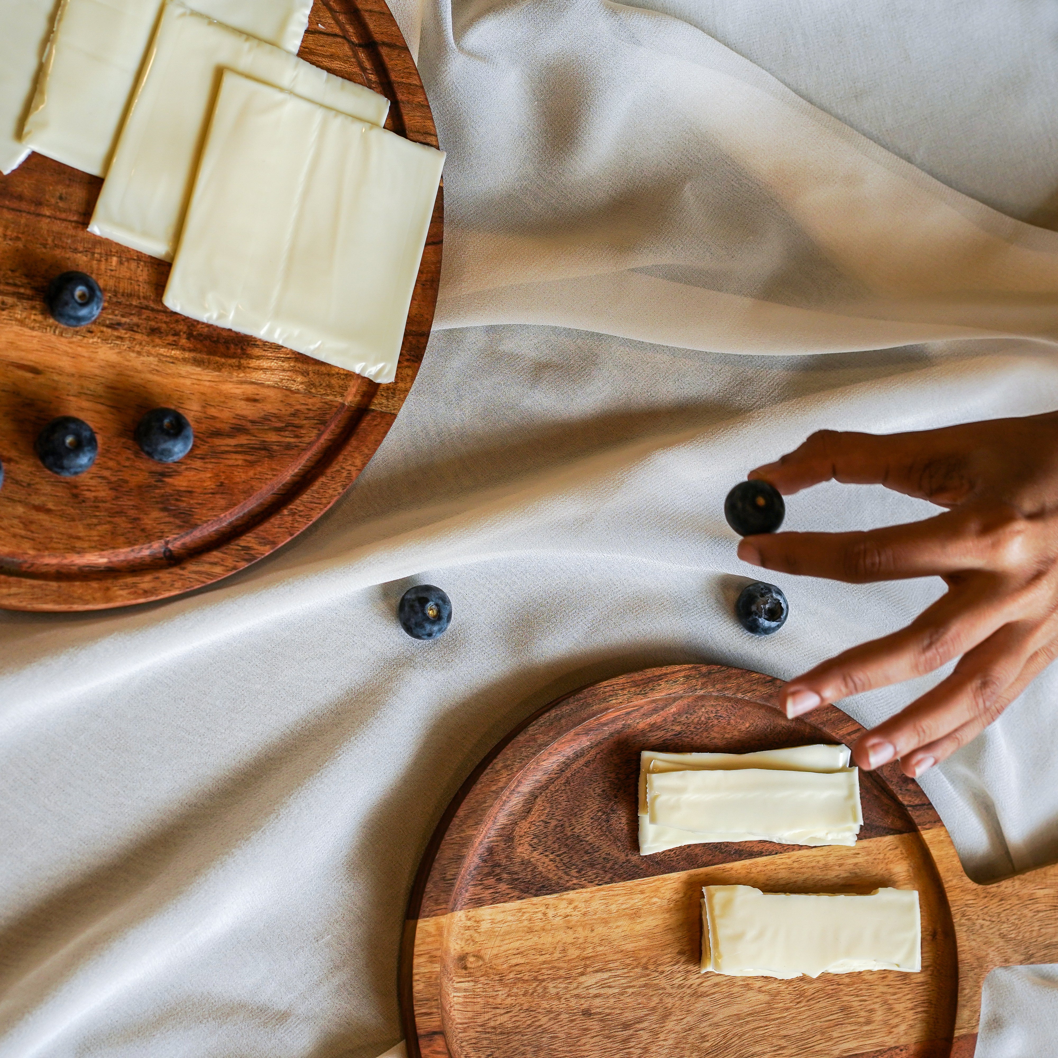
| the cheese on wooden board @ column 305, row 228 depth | 0.471 meters. |
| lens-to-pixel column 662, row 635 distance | 0.527 meters. |
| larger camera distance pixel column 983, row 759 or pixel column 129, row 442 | Pixel column 983, row 759. |
